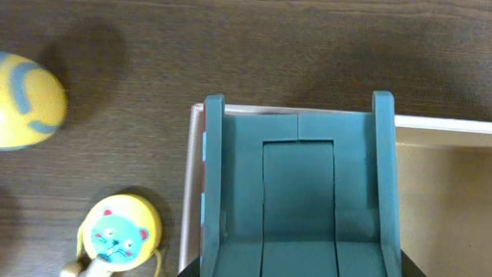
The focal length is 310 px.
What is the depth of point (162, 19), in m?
0.215
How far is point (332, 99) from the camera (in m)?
0.207
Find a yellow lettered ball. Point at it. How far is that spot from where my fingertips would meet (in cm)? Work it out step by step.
Where the fingertips would meet: at (288, 267), depth ≈ 9.5 cm
Yellow lettered ball: at (26, 102), depth ≈ 17.6 cm
Ahead = object depth − fingertip depth = 17.6 − 9.5 = 8.1 cm
Right of the fingertips ≈ -15.0 cm
Down from the fingertips ≈ -6.4 cm
Distance = √(ahead² + right² + down²) = √(8.1² + (-15.0)² + (-6.4)²) = 18.2 cm
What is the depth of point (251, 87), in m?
0.211
